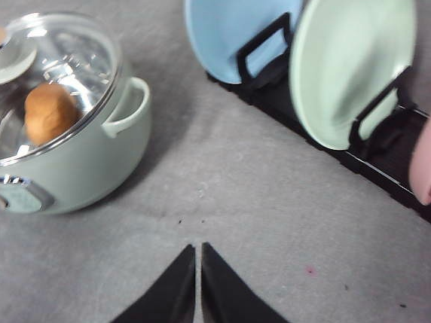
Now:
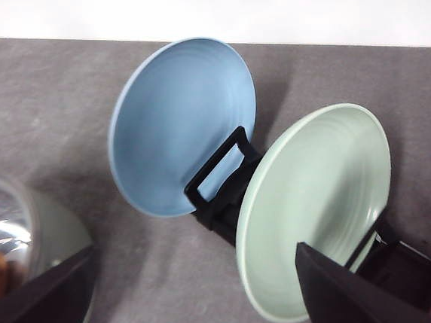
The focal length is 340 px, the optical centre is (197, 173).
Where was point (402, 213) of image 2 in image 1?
[415, 97]
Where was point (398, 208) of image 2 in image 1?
[412, 93]
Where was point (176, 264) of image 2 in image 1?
[218, 127]
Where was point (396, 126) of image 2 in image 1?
[415, 38]
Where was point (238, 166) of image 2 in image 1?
[280, 54]
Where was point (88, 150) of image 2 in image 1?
[141, 45]
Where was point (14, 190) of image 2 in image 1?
[100, 27]
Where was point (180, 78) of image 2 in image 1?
out of view
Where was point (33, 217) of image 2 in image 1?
[117, 44]
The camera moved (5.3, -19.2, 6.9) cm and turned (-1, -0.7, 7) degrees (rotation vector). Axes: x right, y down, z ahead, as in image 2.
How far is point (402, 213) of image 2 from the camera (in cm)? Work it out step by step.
Same point in image 1: (415, 97)
Lens distortion: small
Without the rotation = (415, 97) rotated by (1, 0.7, -7) degrees = (411, 64)
Parallax in y = 64 − 213 = -149 px
Pixels from centre = 64 − 173 = -109 px
Depth = (focal length × move down − pixels from centre × move ahead) / parallax = (340 × (-19.2) − (-109) × 6.9) / (-149) = (-6528 − (-752.1)) / (-149) = -5775.9 / (-149) = 38.8 cm
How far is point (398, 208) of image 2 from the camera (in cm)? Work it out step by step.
Same point in image 1: (412, 93)
Lens distortion: small
Without the rotation = (412, 93) rotated by (1, 0.7, -7) degrees = (407, 60)
Parallax in y = 60 − 208 = -148 px
Pixels from centre = 60 − 173 = -113 px
Depth = (focal length × move down − pixels from centre × move ahead) / parallax = (340 × (-19.2) − (-113) × 6.9) / (-148) = (-6528 − (-779.7)) / (-148) = -5748.3 / (-148) = 38.8 cm
